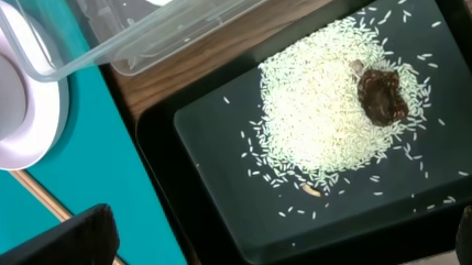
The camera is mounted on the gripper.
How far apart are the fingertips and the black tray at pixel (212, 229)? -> 26.4 cm
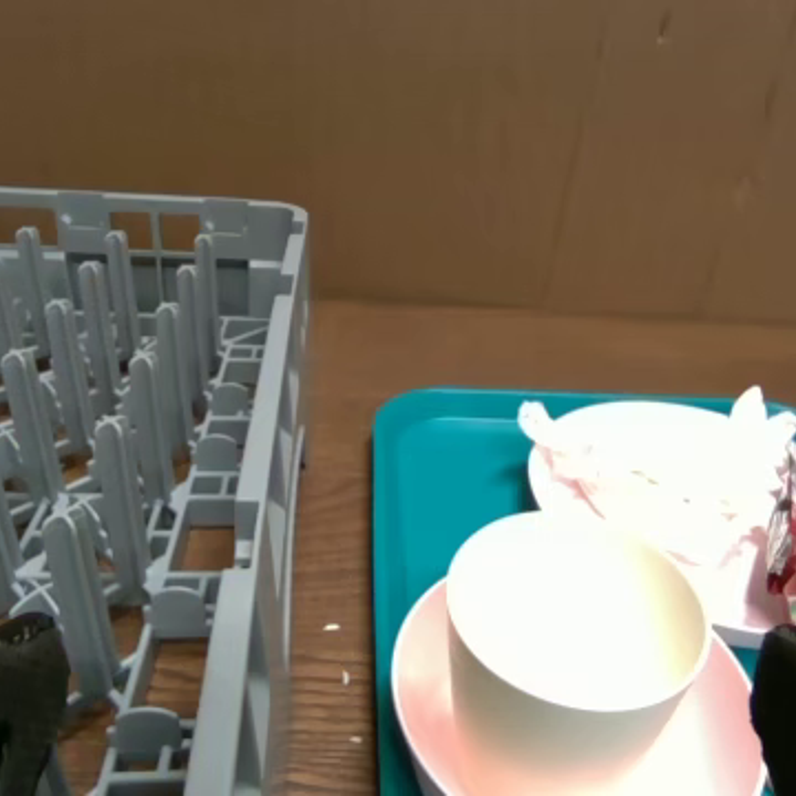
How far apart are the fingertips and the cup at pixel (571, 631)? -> 13.4 cm
